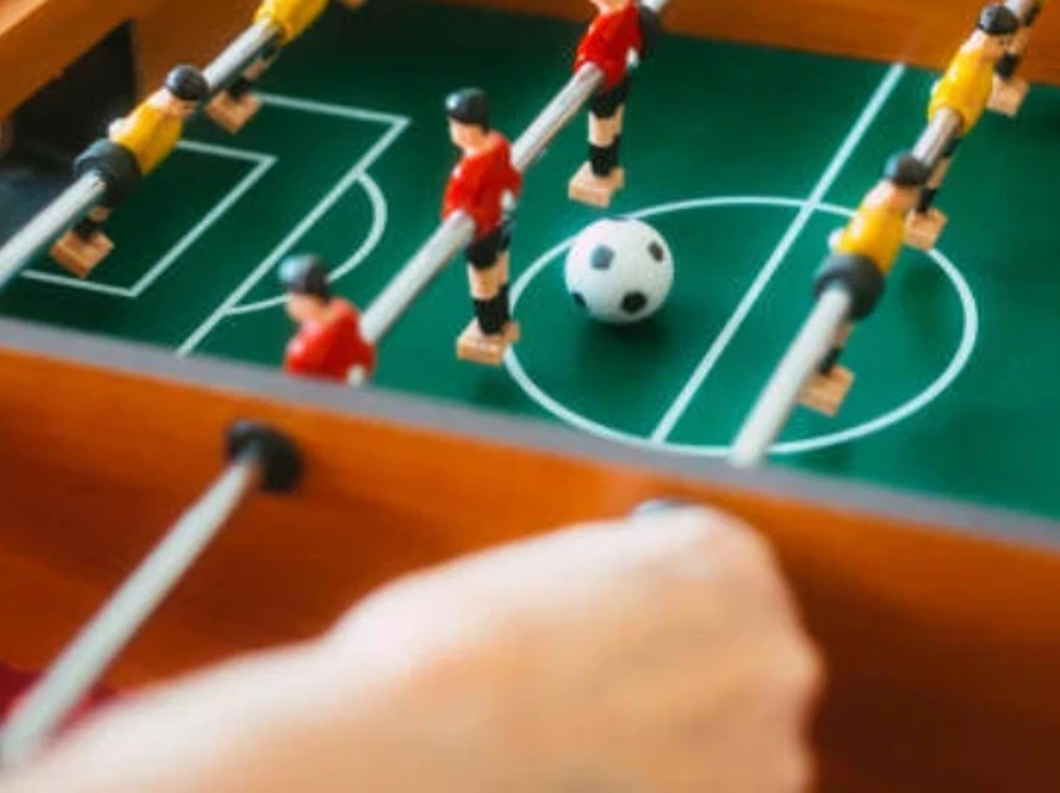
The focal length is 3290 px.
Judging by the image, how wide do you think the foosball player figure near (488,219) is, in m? 0.016m.
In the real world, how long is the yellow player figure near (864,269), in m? 0.058m.
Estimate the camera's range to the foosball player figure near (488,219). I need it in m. 0.721m.
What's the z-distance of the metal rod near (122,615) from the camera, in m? 0.601m.
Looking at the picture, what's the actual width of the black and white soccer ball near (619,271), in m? 0.025m.
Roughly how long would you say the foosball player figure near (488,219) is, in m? 0.060m.
